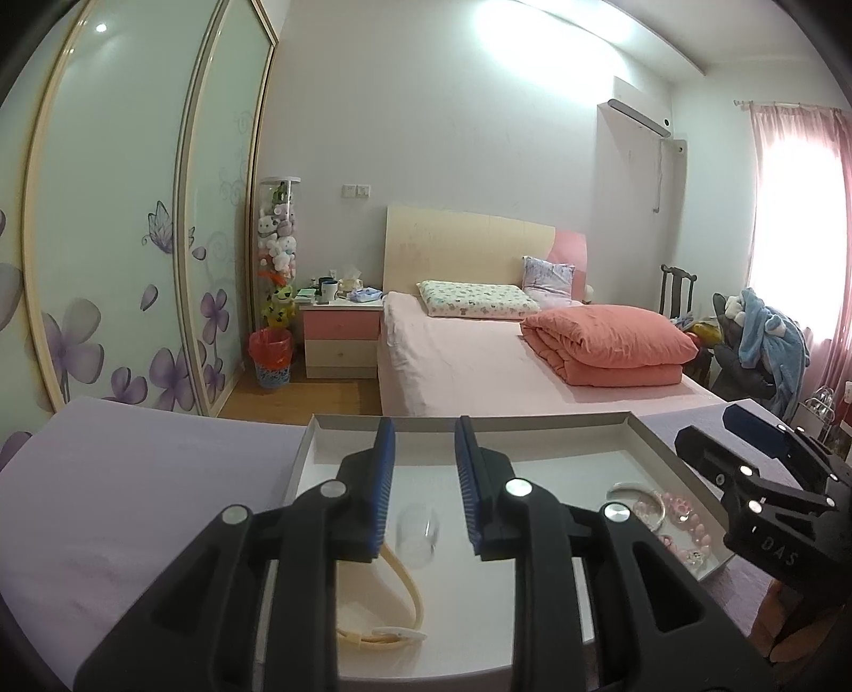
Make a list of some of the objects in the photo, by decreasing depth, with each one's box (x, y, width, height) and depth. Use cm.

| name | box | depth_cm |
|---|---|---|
| pink white nightstand | [299, 299, 84, 80] | 179.2 |
| green patterned pillow | [417, 281, 122, 40] | 171.1 |
| red trash bin | [249, 327, 44, 62] | 162.6 |
| bed | [378, 207, 343, 209] | 118.0 |
| folded pink quilt | [521, 306, 176, 81] | 104.1 |
| silver bangle | [607, 483, 59, 50] | 21.1 |
| white shallow box | [285, 413, 447, 269] | 13.2 |

